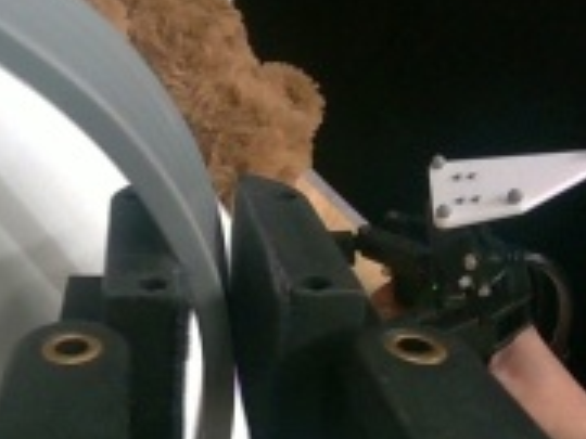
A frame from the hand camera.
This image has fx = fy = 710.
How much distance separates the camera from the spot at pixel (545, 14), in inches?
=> about 47.3 inches
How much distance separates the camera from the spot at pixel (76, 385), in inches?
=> about 2.5 inches
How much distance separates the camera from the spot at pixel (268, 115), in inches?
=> about 14.2 inches
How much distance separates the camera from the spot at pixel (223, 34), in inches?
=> about 15.5 inches
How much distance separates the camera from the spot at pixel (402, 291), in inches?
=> about 16.9 inches
